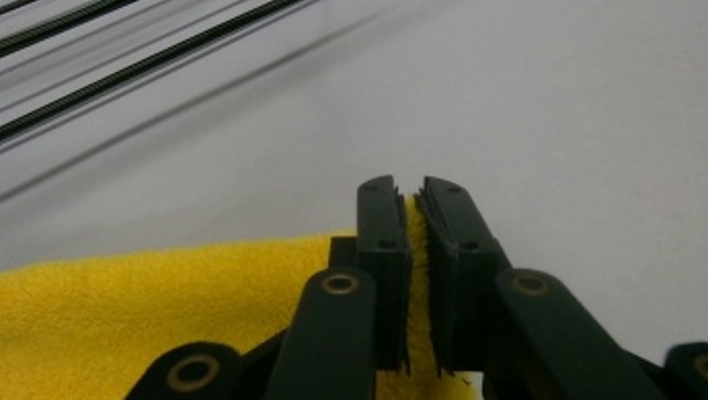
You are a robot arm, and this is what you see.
Q: Between the yellow cloth seen at <113, 321> and the spot at <183, 64>, what's closest to the camera?
A: yellow cloth seen at <113, 321>
Q: Depth estimate for the spot at <399, 345>, please. Answer in centimetres. Number only.
A: 8.3
Q: Report the depth value at the spot at <450, 339>. Answer in centimetres. Number only.
A: 8.0
Q: What distance is the spot at <514, 304> from the camera at, in centimetres? Number only.
A: 6.6
Q: Can you estimate how far the yellow cloth seen at <113, 321> is from the spot at <514, 304>, in centimetres? Number only.
A: 9.8
